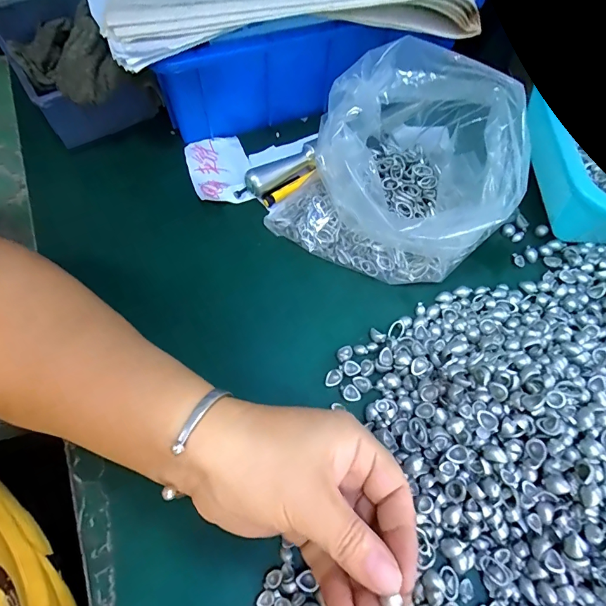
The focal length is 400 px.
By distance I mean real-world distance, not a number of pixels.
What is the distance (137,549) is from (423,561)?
15.8 cm

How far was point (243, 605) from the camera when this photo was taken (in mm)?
215

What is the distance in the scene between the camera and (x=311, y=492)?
17.4 centimetres

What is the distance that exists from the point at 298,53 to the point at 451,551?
0.358 metres

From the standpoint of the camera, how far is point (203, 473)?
185mm

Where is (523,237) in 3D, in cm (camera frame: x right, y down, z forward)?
(18.3, -5.4, 33.5)

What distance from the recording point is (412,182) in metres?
0.318

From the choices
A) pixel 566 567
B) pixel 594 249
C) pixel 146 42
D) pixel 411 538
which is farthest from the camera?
pixel 594 249

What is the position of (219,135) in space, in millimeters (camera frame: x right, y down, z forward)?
(-75, -150, 362)

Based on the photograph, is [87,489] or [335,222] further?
[335,222]

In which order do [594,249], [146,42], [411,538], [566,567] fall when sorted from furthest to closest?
[594,249]
[146,42]
[566,567]
[411,538]

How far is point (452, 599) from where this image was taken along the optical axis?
219 mm

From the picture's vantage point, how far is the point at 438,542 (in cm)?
23.0

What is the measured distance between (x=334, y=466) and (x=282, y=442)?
0.030 metres

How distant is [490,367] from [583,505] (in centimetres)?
8.4

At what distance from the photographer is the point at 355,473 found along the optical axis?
194mm

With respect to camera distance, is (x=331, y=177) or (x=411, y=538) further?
(x=331, y=177)

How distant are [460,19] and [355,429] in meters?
0.306

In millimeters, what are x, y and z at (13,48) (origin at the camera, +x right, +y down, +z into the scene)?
(-235, -207, 328)

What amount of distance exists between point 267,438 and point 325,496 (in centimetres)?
3.5

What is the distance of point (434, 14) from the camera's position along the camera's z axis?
302mm

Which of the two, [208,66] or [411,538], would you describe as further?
[208,66]

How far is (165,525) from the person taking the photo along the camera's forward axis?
227 millimetres
